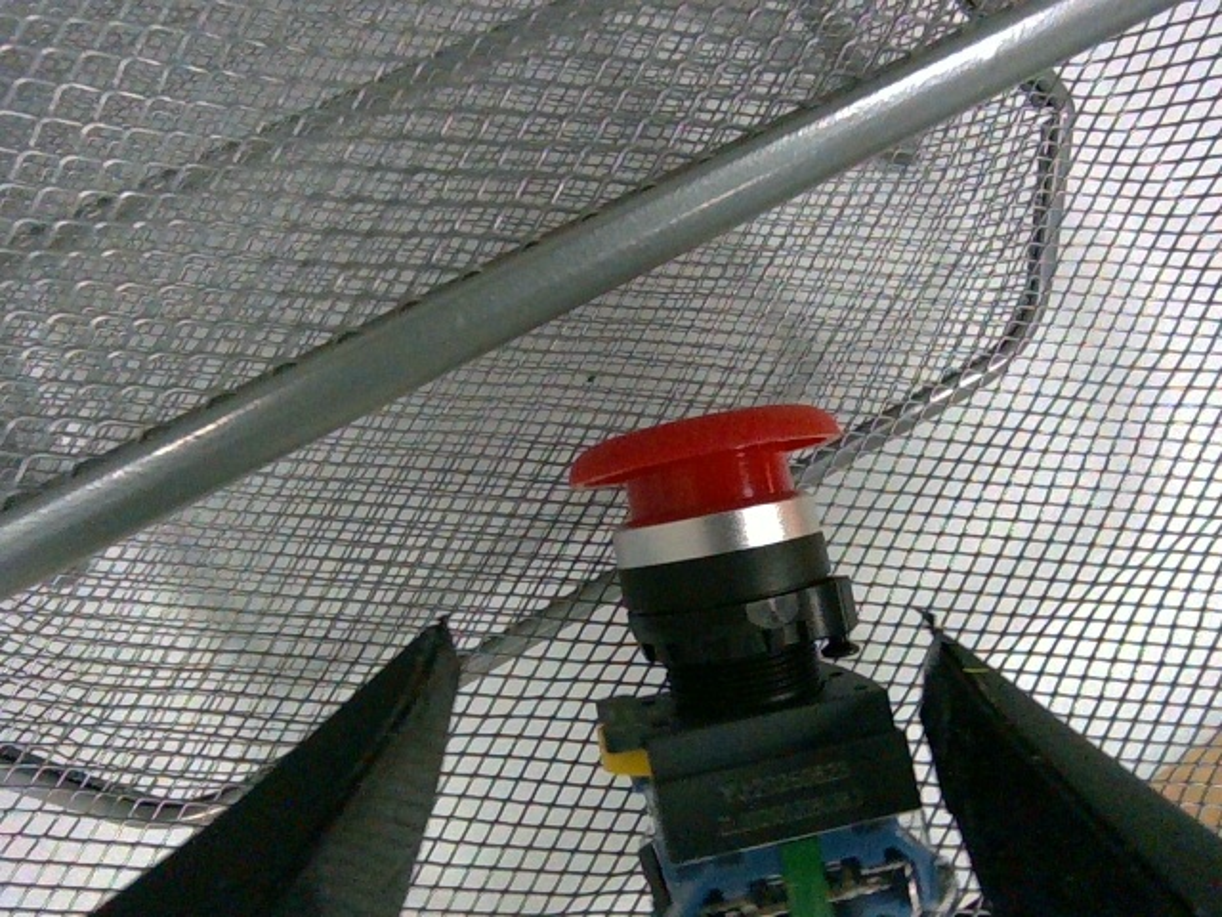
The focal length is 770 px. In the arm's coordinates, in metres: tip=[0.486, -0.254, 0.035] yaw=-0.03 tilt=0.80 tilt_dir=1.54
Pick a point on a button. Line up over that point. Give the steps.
Button: pixel (716, 461)
Going straight down, the gripper lands at: (677, 630)
Offset right in the picture: about 0.004 m
Offset up in the picture: about 0.021 m
Picture right, in the arm's axes = (cos(yaw), sin(yaw)) = (cos(-0.03), sin(-0.03)) = (1.000, -0.030)
Picture up, in the arm's axes = (-sin(yaw), cos(yaw)) = (0.030, 1.000)
Move = offset right * picture right + offset up * picture up = 0.004 * (1.000, -0.030) + 0.021 * (0.030, 1.000) = (0.005, 0.021) m
Target = tip + move = (0.486, -0.254) + (0.005, 0.021) = (0.491, -0.233) m
Distance to move = sqrt(0.005^2 + 0.021^2) = 0.022 m
Lined up already (within 0.02 m)? 0.022 >= 0.02, so no
